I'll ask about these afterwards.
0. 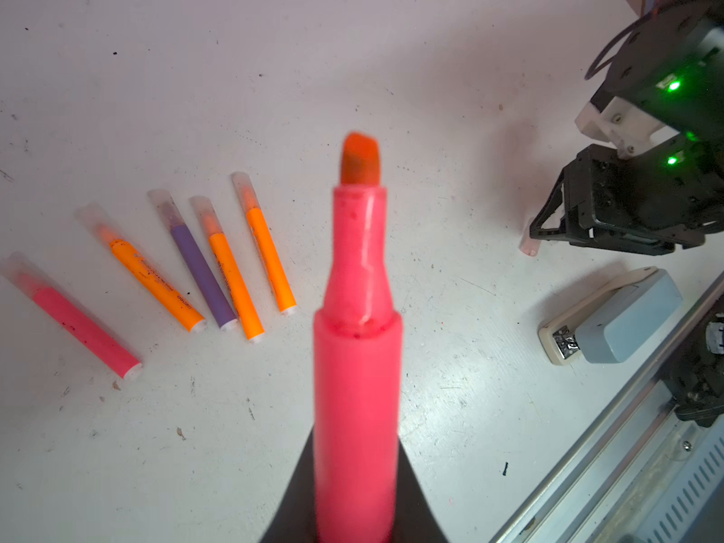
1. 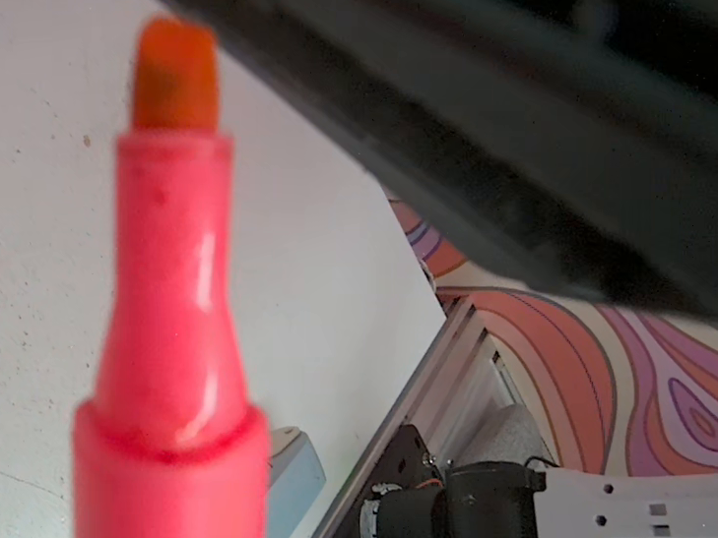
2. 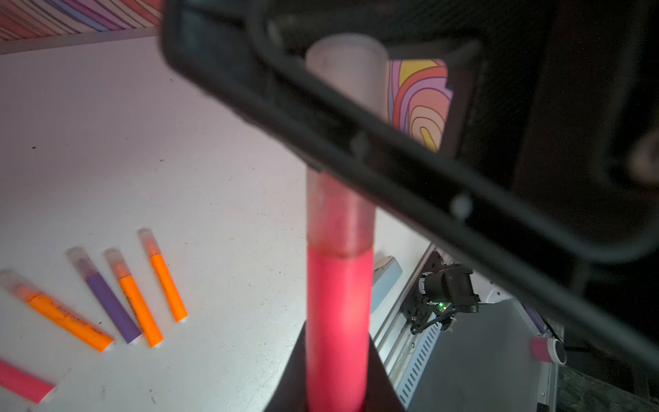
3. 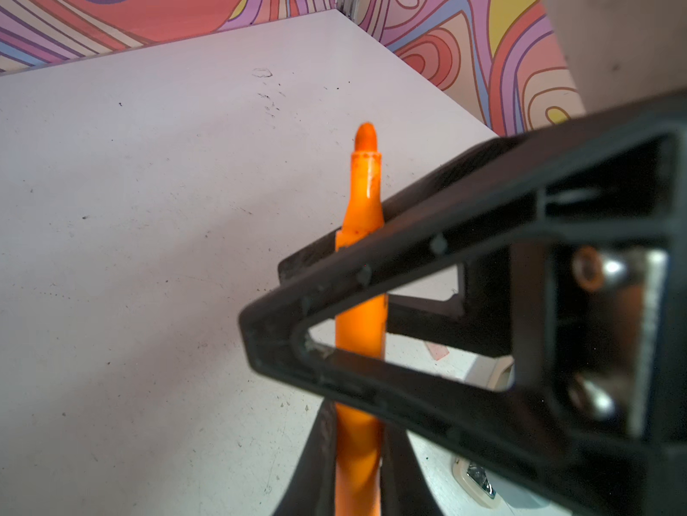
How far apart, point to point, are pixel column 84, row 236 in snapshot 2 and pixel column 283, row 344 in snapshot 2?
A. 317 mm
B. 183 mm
A
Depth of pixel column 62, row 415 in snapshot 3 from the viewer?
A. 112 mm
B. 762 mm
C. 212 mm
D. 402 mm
C
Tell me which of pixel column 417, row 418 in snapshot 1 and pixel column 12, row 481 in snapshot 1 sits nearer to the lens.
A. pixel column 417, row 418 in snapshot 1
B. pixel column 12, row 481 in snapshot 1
B
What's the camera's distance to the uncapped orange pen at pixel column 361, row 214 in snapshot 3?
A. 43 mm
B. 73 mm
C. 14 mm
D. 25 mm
B
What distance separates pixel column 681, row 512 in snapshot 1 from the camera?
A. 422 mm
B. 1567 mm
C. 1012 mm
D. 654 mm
A
